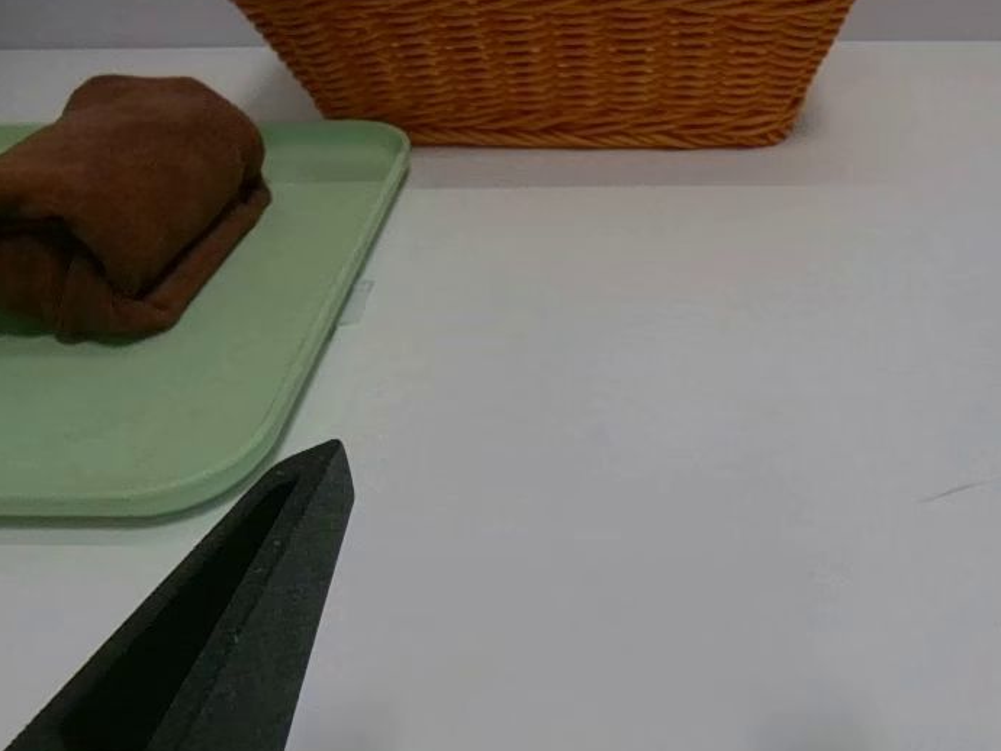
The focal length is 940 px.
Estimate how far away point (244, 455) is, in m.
0.27
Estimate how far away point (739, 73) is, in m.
0.41
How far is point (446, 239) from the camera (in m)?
0.38
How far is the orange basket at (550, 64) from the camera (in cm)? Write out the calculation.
Real span ≈ 23.8 cm
Opposite edges: (286, 65), (820, 65)
Span in pixels = 820 - 286 = 534 px
Distance from the camera = focal length × real span / span in pixels = 940 × 23.8 / 534 = 41.9 cm
